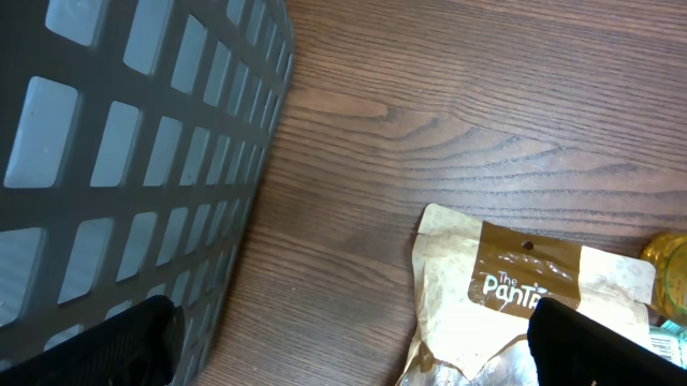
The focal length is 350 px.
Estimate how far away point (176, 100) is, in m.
0.145
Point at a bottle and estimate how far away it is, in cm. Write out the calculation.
Pixel: (663, 252)
Edges: (663, 234), (663, 314)
Size in the image = 314 - 234 = 80 px
True size ≈ 5.5 cm
Distance from the camera = focal length × true size / size in the image = 350 × 5.5 / 80 = 24.1 cm
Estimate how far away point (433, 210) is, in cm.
27.1
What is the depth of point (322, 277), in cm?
28.8
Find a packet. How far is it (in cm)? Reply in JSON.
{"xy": [487, 268], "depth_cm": 24.1}
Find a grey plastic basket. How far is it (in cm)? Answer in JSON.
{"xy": [146, 80], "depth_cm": 12.4}
